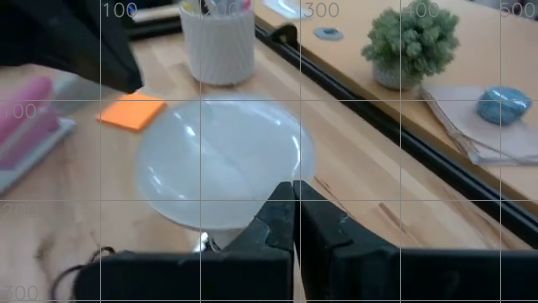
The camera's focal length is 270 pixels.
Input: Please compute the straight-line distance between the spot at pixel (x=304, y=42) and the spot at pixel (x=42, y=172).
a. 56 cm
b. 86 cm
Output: a
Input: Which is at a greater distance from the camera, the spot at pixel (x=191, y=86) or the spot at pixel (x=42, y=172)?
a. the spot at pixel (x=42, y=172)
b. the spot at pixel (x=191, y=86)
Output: b
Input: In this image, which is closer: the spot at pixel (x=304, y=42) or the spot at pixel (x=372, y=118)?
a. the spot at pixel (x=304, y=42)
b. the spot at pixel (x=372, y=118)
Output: b
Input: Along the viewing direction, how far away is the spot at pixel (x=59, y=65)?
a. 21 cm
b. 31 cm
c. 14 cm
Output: c
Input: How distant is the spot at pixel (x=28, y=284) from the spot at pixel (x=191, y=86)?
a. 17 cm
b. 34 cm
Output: b
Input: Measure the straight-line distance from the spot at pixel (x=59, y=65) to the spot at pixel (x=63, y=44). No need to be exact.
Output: 2 cm
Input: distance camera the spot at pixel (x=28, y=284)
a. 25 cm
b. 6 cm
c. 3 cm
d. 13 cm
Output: a
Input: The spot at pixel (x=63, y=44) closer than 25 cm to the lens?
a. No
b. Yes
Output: b
